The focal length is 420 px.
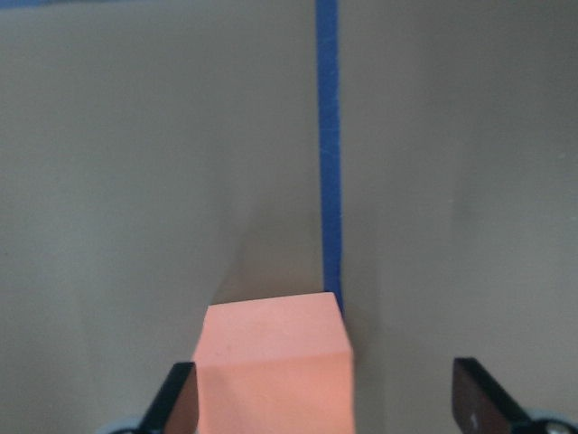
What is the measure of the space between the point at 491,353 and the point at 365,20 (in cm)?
19.0

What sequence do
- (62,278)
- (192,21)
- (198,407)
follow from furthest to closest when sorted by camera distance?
(62,278) → (192,21) → (198,407)

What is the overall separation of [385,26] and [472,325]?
162 mm

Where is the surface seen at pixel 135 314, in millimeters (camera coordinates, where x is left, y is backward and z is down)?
(82, -222, 51)

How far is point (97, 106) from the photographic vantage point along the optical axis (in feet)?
0.66

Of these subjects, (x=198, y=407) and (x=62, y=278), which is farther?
(x=62, y=278)

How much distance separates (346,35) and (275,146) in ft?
0.20

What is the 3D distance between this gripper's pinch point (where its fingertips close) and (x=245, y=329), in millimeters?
44

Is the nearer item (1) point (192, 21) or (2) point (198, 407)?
(2) point (198, 407)

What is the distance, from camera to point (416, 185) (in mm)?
213

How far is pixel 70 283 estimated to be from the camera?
0.22m

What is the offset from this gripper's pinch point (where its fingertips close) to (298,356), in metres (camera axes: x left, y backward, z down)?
(0.009, -0.007, -0.003)

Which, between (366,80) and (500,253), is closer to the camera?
(366,80)

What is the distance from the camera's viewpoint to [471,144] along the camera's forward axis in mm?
211

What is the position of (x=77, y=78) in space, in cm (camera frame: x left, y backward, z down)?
(10.1, -19.8, -6.6)

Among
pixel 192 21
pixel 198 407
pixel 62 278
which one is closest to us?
pixel 198 407

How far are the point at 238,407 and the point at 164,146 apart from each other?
0.406ft

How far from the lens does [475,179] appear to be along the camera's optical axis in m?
0.21

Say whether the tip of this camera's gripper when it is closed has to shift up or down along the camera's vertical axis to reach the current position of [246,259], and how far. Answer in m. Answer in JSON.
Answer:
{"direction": "up", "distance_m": 0.037}

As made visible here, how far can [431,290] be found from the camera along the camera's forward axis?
225mm

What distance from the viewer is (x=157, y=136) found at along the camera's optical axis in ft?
0.67

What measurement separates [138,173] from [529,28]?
202 mm

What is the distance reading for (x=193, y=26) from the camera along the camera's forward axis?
0.20 m

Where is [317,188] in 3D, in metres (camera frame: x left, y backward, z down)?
(-0.014, -0.211, -0.015)

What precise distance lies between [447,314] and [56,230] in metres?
0.21

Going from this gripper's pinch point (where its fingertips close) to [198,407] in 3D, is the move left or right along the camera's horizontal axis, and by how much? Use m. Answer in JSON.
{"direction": "left", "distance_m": 0.045}

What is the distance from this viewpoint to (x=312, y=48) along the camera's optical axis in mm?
198
